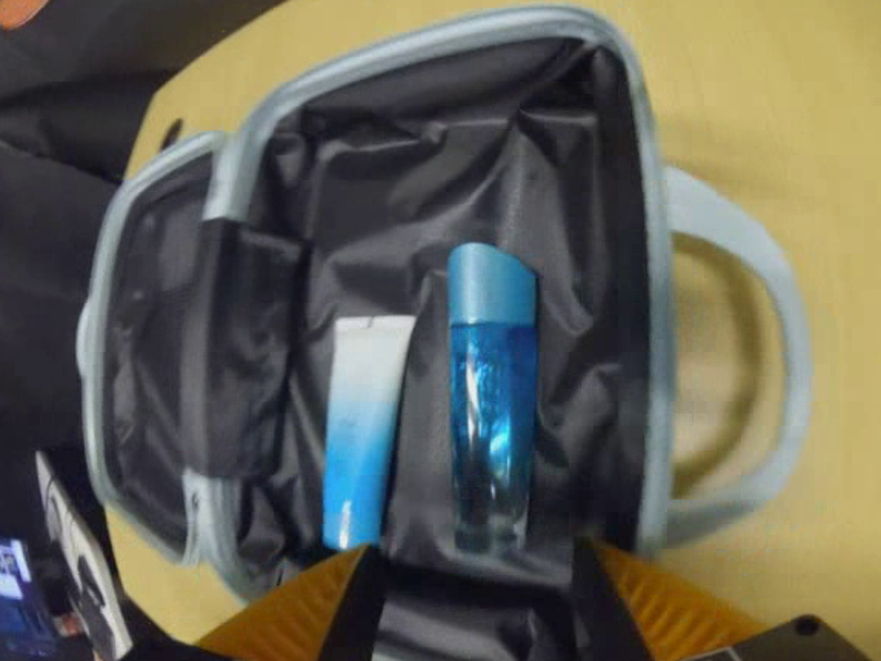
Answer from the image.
Q: what's the camera-frame offset from the blue cap at column 494, row 283 to the small teal tube at column 371, row 337 (left/right, up/down, forward/back)? In m, please. Use signs: + is left and down and forward.
A: 0.062, 0.024, 0.046
Q: Hey, can you tell me if the blue cap at column 494, row 283 is wider than 0.02 m? True or false?
A: true
